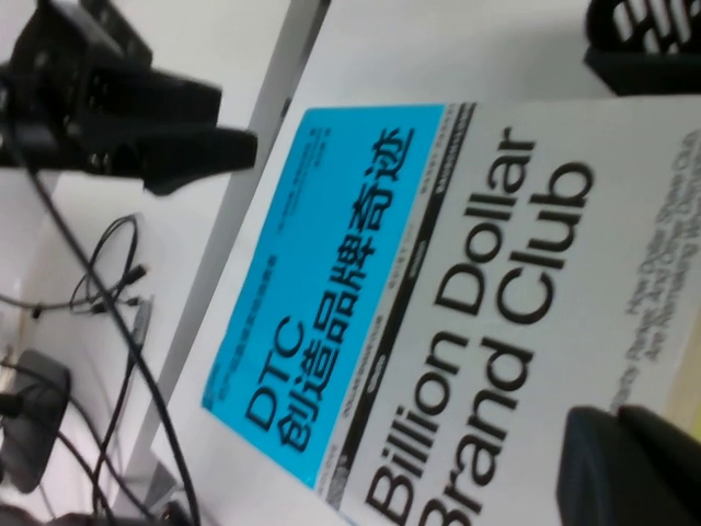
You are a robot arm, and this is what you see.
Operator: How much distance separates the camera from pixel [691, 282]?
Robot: Around 7.4 inches.
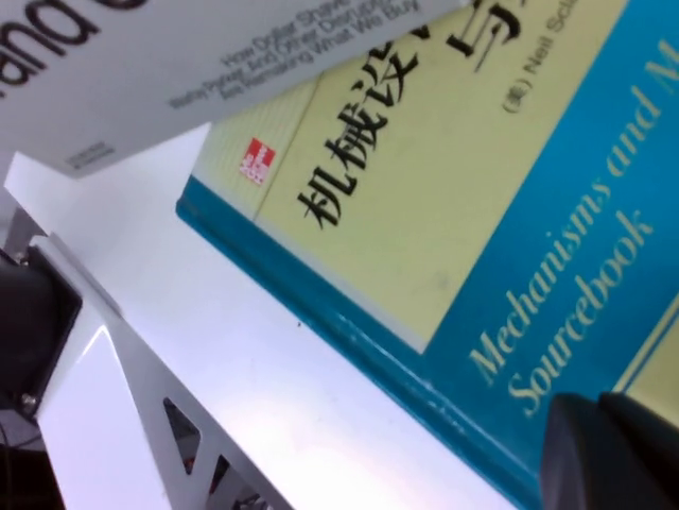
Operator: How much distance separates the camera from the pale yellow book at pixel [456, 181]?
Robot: Around 6.5 inches.
